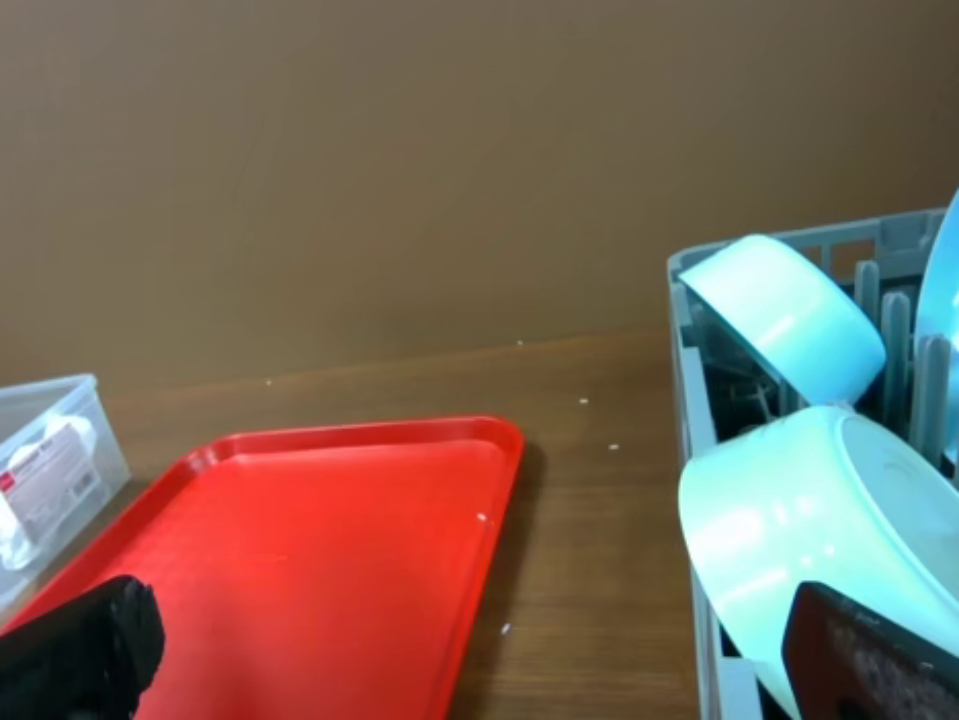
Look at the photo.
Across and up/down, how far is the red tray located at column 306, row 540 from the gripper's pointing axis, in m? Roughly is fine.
left 0.11; down 0.21
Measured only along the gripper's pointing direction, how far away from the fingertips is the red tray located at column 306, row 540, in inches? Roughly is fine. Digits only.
11
